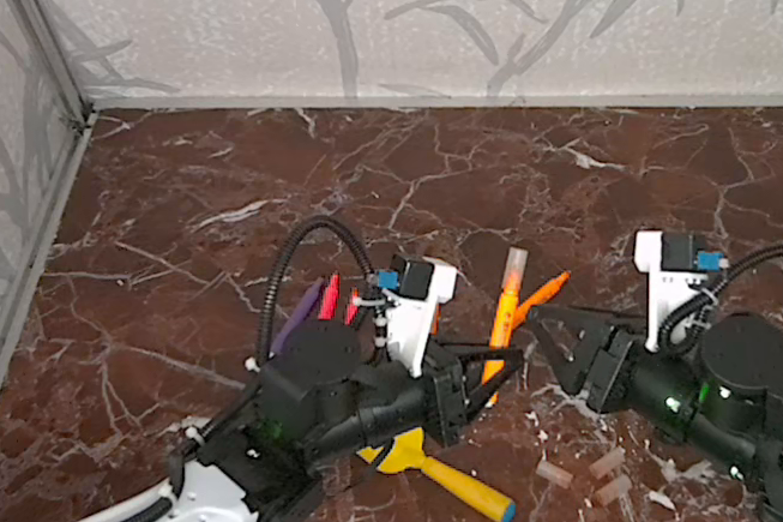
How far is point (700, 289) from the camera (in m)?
0.659
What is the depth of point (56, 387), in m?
0.967
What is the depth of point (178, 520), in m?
0.553
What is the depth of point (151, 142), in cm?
120.0
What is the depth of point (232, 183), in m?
1.158
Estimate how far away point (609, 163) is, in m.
1.176
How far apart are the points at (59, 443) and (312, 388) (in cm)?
46.9
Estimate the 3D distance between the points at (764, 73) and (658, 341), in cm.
72.9
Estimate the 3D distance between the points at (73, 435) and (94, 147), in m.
0.418
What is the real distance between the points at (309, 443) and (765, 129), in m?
0.835
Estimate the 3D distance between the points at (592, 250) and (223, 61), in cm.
56.9
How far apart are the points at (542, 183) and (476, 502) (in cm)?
43.9
